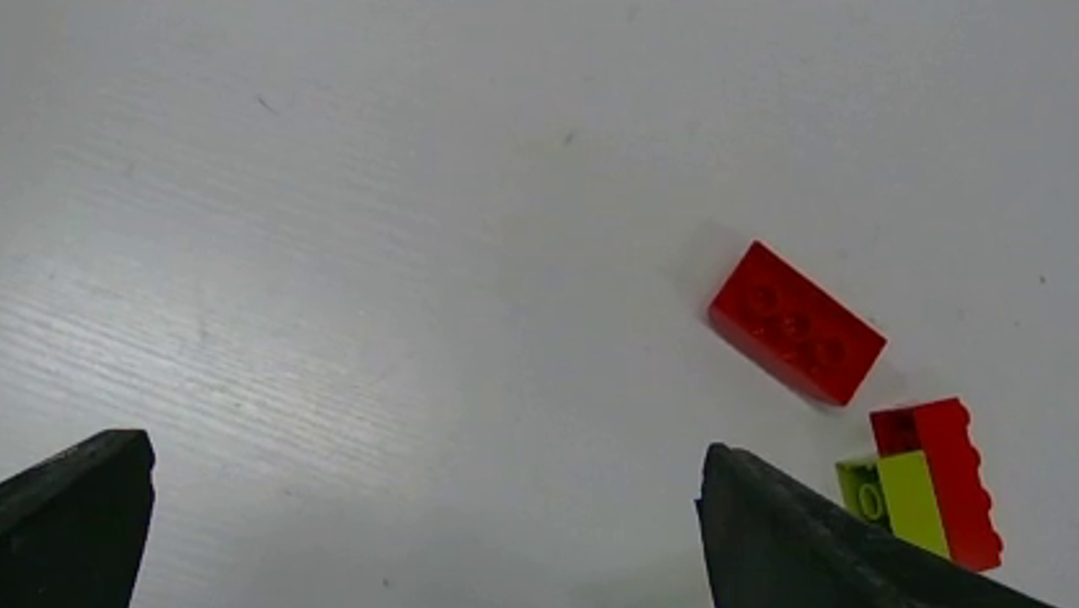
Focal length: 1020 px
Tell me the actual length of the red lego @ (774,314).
6.2 centimetres
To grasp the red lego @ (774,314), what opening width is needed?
3.5 centimetres
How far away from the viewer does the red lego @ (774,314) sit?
37.7 centimetres
